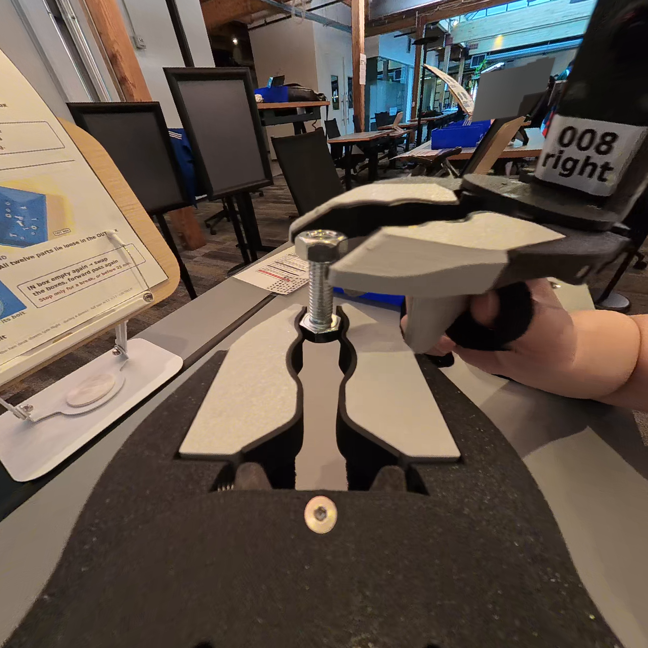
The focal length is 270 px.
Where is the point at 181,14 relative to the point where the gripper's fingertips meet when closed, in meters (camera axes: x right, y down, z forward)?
(-2.098, -4.539, 3.847)

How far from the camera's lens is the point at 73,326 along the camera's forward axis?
0.310m

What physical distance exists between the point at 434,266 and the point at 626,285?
253.9 cm

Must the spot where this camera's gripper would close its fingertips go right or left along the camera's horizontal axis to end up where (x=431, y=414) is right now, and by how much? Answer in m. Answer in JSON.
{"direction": "right", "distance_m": 0.030}

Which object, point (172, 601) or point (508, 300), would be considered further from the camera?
point (508, 300)

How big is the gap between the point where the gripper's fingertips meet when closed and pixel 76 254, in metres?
0.347

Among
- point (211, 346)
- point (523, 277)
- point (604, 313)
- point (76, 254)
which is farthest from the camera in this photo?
point (211, 346)

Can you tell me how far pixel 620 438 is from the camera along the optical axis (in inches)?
11.88

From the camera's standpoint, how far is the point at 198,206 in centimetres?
456.9

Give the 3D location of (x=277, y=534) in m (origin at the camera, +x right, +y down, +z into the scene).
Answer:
(-0.008, 0.036, 0.047)

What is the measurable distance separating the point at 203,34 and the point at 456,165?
5.227m

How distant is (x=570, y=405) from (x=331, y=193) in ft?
4.401

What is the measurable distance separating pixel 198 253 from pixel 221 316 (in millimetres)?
2703

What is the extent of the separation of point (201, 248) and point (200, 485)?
3354mm

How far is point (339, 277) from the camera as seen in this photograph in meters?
0.085

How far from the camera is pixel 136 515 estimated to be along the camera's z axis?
0.052 m

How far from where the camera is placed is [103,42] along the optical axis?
6.635 ft

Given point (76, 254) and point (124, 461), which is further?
point (76, 254)

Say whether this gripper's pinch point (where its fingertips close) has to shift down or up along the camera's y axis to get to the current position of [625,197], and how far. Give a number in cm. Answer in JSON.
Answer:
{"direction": "up", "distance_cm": 5.4}

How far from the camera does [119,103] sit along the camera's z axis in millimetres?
794

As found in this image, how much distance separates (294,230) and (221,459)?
8.1 centimetres

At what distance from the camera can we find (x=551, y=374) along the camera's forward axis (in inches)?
8.27

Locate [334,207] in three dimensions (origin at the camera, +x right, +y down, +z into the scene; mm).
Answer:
(4, -44, 104)

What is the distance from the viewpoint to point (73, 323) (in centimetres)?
31.0

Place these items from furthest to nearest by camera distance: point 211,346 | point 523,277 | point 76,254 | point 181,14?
1. point 181,14
2. point 211,346
3. point 76,254
4. point 523,277

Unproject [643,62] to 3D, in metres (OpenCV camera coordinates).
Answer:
(0.123, -0.101, 0.104)

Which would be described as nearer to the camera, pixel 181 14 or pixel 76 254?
pixel 76 254
